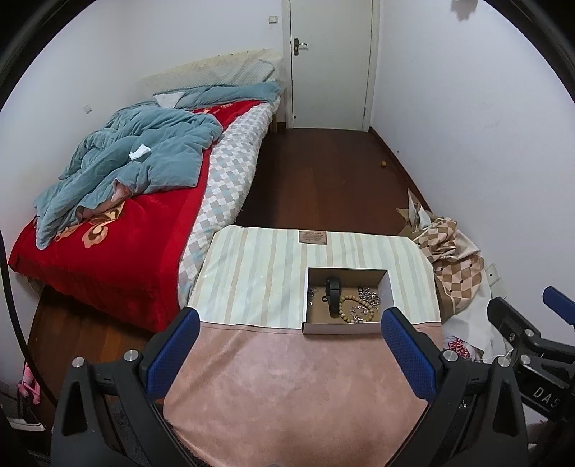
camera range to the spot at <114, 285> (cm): 47.9
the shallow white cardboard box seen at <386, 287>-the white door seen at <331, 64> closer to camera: shallow white cardboard box
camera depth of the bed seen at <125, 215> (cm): 58.3
